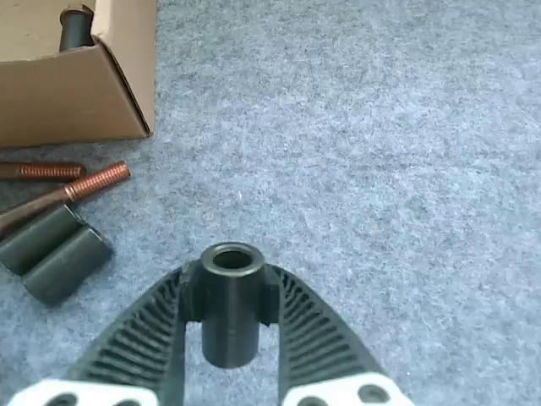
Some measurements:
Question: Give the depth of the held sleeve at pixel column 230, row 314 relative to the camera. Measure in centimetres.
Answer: 11.1

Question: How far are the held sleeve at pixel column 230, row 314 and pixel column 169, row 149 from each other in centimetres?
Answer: 12.0

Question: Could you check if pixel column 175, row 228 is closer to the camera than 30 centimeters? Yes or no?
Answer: Yes.

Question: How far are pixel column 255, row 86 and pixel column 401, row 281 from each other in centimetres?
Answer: 12.9

